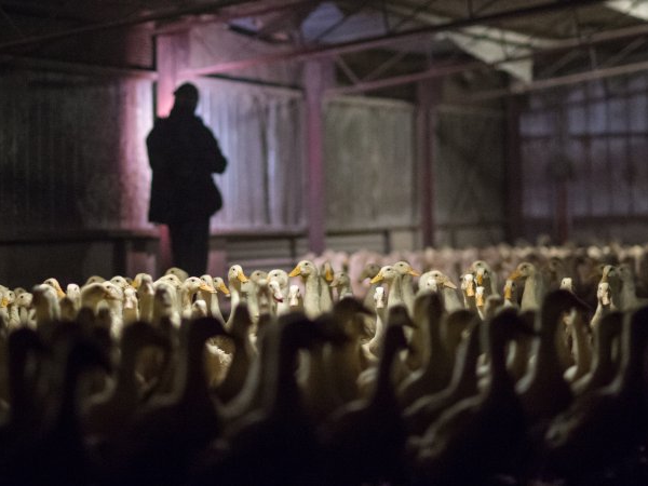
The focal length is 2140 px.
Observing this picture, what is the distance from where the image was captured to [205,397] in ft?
33.6

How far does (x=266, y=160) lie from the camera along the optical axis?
1222 inches

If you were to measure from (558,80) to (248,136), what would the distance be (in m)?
6.98

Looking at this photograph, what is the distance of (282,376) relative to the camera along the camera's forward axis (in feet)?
32.6

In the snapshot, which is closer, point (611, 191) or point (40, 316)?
point (40, 316)

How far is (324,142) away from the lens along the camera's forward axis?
1316 inches

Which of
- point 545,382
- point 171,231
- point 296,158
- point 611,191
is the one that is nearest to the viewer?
point 545,382

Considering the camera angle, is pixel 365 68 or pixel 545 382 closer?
pixel 545 382

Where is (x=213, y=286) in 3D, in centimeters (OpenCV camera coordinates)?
(-86, 34, 1660)

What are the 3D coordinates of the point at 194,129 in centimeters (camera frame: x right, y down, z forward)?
(-135, -119, 2233)

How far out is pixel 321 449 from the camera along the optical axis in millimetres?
10031

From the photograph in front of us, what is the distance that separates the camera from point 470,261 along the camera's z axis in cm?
2559

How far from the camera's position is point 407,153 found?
3698 centimetres

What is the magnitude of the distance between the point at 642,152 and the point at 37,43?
2205cm

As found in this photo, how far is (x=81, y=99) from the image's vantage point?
1012 inches

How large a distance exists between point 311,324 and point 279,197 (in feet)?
70.0

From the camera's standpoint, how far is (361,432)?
397 inches

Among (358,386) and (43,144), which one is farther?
(43,144)

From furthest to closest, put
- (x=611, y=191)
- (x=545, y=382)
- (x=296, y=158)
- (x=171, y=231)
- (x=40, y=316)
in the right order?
(x=611, y=191) > (x=296, y=158) > (x=171, y=231) > (x=40, y=316) > (x=545, y=382)

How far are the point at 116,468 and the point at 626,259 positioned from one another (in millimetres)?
16614

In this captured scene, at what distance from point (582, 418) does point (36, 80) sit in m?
15.2

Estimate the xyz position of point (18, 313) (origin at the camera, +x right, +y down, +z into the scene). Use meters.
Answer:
(-2.35, 0.55, 16.48)

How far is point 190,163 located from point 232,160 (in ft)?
24.7
